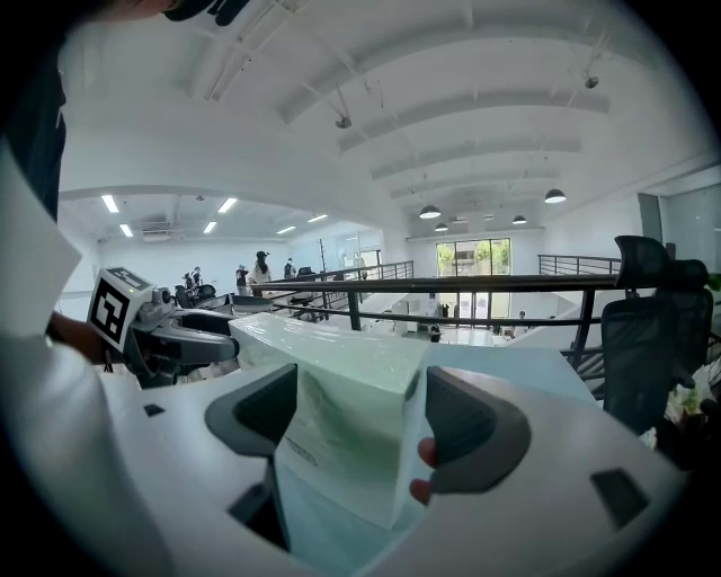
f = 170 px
Seen from the camera, the spot at pixel (454, 238) lies at a depth of 589 cm.
Comparing the spot at pixel (347, 176) with the spot at pixel (368, 301), the object at greater depth is the spot at pixel (368, 301).
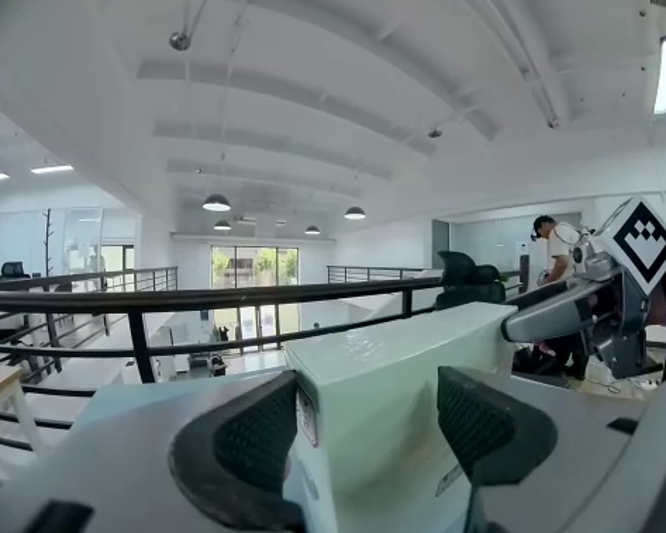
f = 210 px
Seen from the camera, the box at pixel (392, 373) lies at a depth of 9 cm.
Comparing the spot at pixel (366, 200) with the spot at pixel (210, 293), the object at greater depth is the spot at pixel (366, 200).
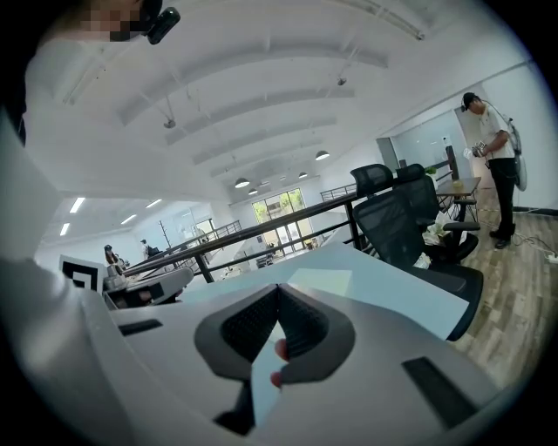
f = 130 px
Seen from the camera, the spot at pixel (336, 138) lies at a depth of 470 cm.
Comparing the spot at pixel (166, 188) with the spot at pixel (370, 222), the object at greater depth is the spot at pixel (166, 188).
